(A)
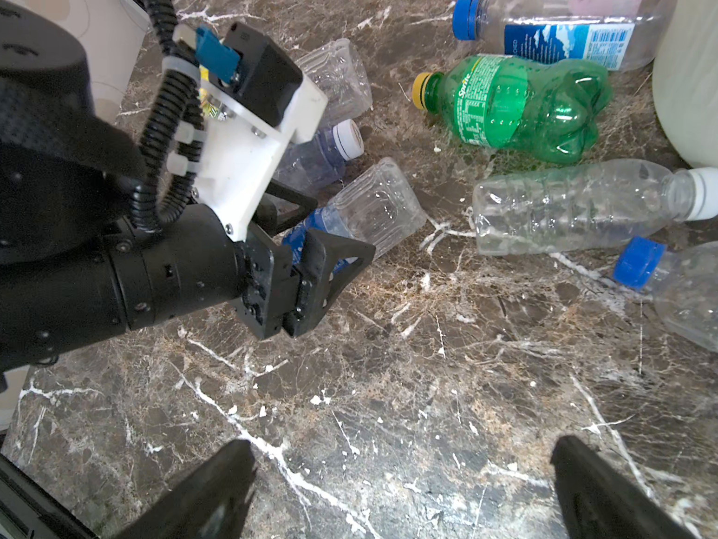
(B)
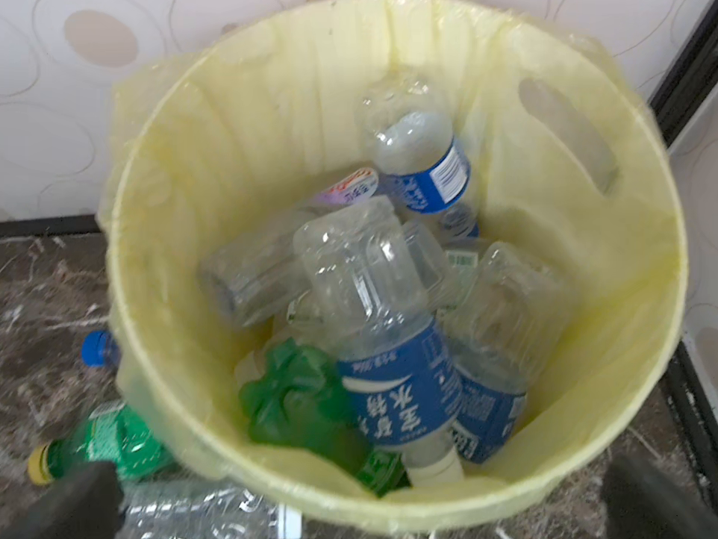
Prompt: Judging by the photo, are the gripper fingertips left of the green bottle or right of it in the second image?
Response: right

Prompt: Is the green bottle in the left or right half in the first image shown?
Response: right

